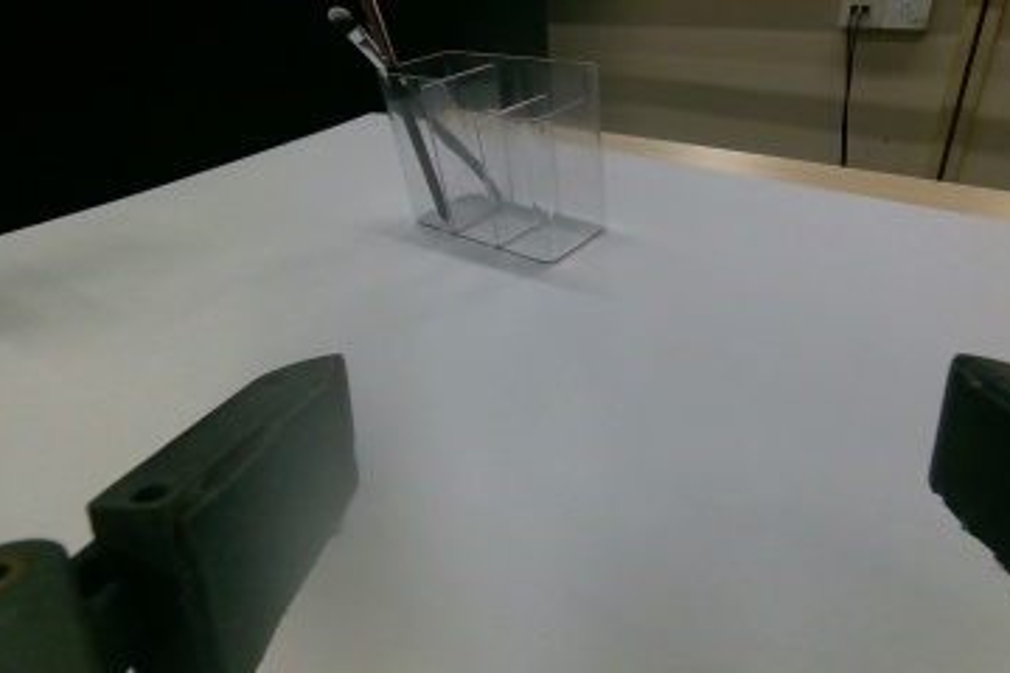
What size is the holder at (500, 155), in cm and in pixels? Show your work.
Real size ≈ 12.3 cm
Edge pixels: (488, 55), (499, 248)
Size in pixels = √((499 − 488)² + (248 − 55)²) = 193 px
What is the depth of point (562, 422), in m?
0.25
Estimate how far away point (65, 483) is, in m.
0.24
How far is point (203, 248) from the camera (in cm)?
41.7
